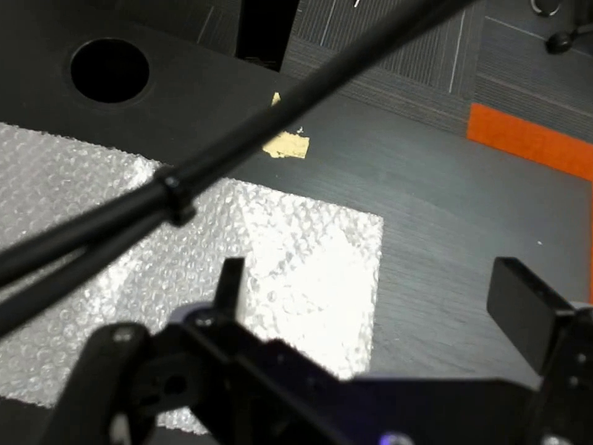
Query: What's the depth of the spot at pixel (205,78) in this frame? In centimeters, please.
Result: Looking through the camera, the spot at pixel (205,78) is about 45.5 centimeters away.
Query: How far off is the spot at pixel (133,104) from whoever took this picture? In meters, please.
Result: The distance from the camera to the spot at pixel (133,104) is 0.430 meters.
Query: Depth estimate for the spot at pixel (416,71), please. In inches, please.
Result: In camera coordinates, the spot at pixel (416,71) has a depth of 60.6 inches.
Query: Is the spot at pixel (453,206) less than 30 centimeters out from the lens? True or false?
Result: false
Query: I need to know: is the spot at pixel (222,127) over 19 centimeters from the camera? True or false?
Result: true
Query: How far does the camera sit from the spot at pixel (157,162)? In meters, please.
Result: In this image, the depth of the spot at pixel (157,162) is roughly 0.411 meters.
